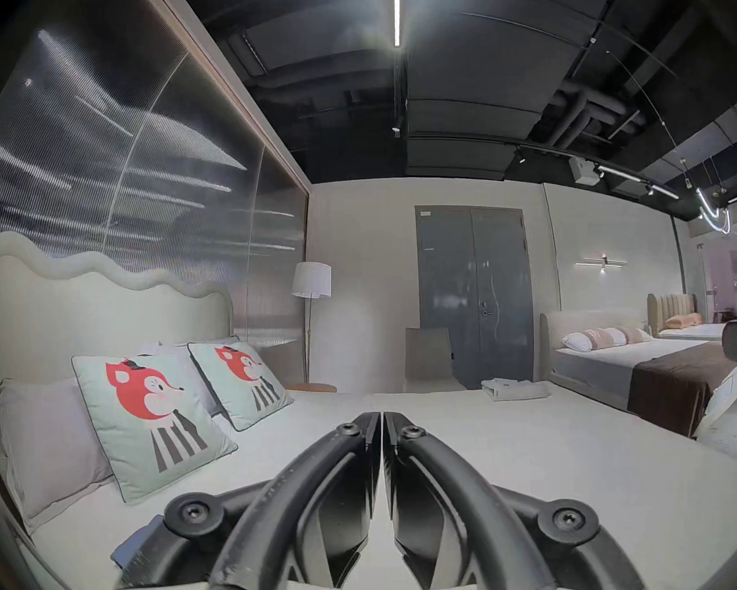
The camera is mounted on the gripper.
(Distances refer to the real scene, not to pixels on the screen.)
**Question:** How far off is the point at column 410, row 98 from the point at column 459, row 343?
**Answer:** 2.63 m

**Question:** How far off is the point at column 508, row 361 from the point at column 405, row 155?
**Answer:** 2.82 m

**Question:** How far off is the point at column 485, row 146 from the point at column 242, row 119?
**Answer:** 2.47 m

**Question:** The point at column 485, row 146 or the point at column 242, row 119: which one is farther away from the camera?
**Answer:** Probably the point at column 485, row 146.

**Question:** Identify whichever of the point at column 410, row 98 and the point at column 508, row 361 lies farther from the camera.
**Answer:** The point at column 508, row 361, it's more distant.

